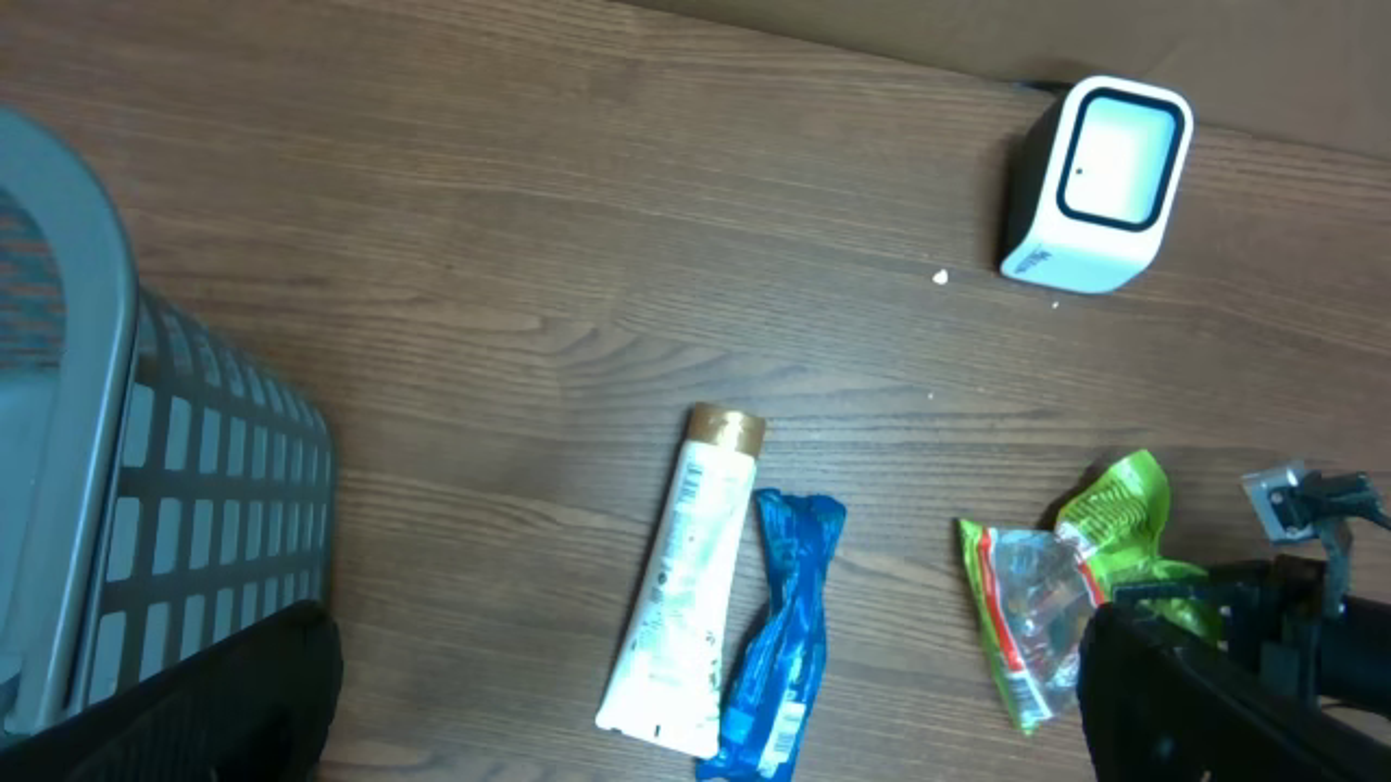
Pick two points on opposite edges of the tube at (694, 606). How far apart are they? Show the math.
Physical size ≈ 21.0 cm
Opposite edges: (654, 741), (752, 417)
Size in pixels = √((752 - 654)² + (741 - 417)²) = 338 px
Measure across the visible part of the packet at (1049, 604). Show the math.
Physical size ≈ 13.4 cm
Opposite edges: (983, 631), (1165, 560)
Size in pixels = √((1165 - 983)² + (631 - 560)²) = 195 px
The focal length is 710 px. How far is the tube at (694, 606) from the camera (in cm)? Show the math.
Distance from the camera = focal length × physical size / size in pixels = 710 × 21.0 / 338 = 44.1 cm
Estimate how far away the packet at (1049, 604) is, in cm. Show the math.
Distance from the camera = focal length × physical size / size in pixels = 710 × 13.4 / 195 = 48.8 cm
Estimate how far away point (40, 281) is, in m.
0.318
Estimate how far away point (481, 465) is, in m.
0.468
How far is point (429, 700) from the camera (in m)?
0.442
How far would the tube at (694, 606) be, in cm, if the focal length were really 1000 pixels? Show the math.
Distance from the camera = focal length × physical size / size in pixels = 1000 × 21.0 / 338 = 62.1 cm
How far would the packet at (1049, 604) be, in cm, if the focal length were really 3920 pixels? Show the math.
Distance from the camera = focal length × physical size / size in pixels = 3920 × 13.4 / 195 = 269.4 cm
